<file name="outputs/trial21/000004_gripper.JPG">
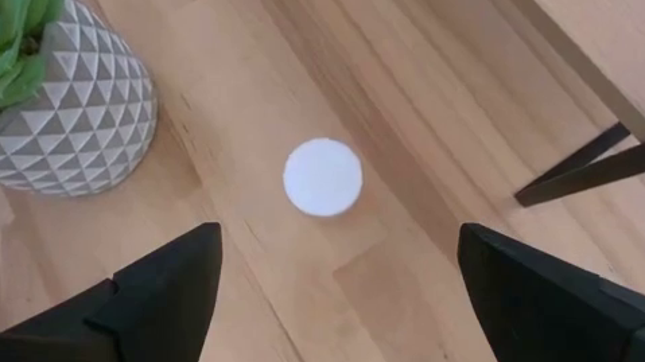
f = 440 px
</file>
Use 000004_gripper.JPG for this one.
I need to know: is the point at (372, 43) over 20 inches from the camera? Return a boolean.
false

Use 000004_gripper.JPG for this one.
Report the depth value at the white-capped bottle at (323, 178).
9.8 inches

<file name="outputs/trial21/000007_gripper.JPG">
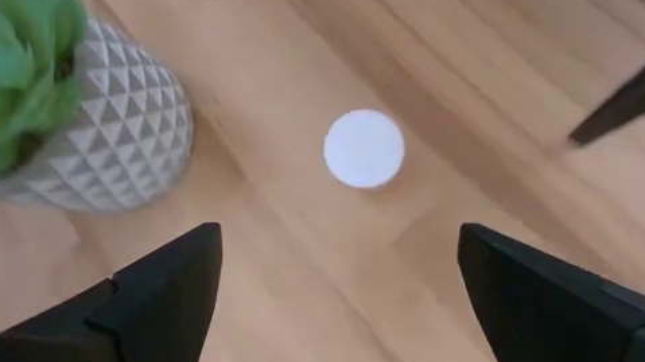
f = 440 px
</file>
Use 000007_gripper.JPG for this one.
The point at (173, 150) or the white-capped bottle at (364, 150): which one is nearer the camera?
the white-capped bottle at (364, 150)

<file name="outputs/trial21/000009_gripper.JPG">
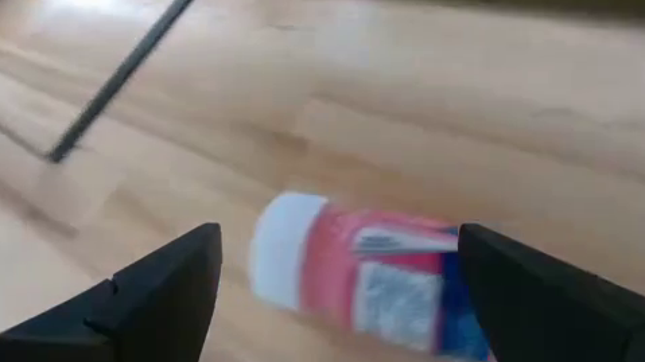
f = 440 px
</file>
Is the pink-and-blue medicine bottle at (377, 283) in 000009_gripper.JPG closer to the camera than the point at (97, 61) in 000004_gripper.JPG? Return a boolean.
true

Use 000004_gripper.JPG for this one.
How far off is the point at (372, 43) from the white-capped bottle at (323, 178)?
5.5 inches

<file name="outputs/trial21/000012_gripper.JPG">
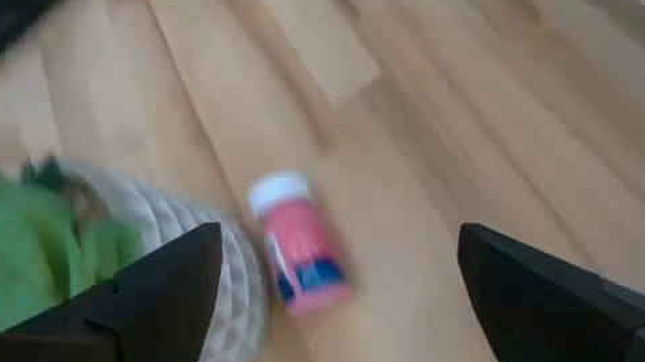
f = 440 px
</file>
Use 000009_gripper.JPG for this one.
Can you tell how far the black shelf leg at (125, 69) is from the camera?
9.8 inches

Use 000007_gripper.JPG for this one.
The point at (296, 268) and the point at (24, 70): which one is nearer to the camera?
the point at (24, 70)

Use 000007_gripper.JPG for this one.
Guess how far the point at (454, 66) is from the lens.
12.2 inches

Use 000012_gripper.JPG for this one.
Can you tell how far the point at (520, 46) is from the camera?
10.6 inches

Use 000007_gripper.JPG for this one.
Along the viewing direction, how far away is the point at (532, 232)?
11.3 inches

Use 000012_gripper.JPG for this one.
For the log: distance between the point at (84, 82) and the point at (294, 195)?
11.1 inches

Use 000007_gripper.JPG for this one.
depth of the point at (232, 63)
13.5 inches

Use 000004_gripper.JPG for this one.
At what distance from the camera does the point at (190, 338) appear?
3.4 inches

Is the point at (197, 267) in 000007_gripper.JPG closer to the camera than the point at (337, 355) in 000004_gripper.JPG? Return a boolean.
true

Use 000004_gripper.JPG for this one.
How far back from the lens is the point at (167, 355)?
2.9 inches

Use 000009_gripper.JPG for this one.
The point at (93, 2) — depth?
11.5 inches

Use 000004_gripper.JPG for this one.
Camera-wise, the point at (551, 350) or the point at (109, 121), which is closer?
the point at (551, 350)

